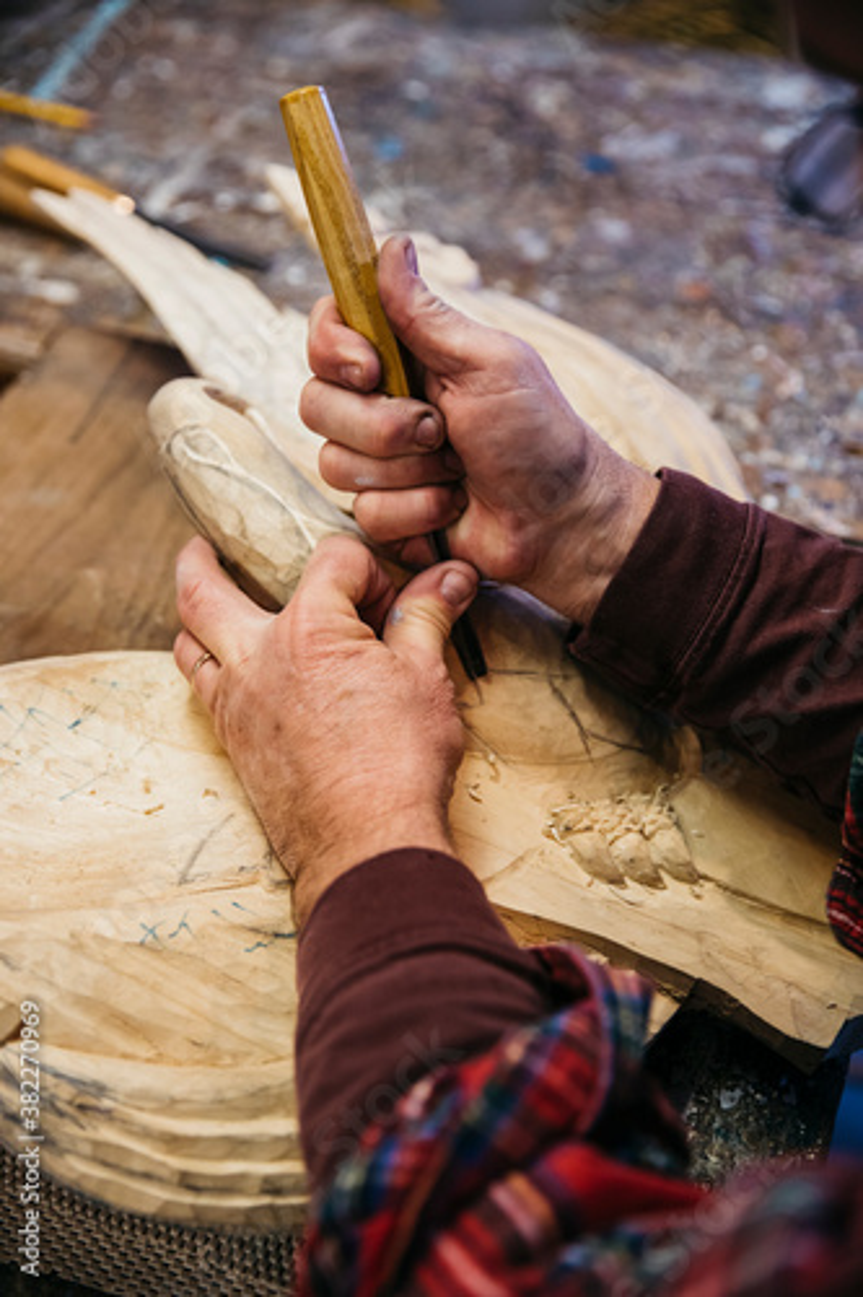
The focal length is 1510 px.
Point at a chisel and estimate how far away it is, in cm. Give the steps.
Location: (356, 273)
Edges: (299, 92), (480, 673)
Size in the image = sqrt((480 - 299)^2 + (673 - 92)^2) = 609 px
Real size: about 22.0 cm
Distance from the camera = focal length * real size / size in the image = 1510 * 22.0 / 609 = 54.5 cm
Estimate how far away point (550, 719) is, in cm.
60.5
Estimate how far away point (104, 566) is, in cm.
73.6
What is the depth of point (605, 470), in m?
0.60
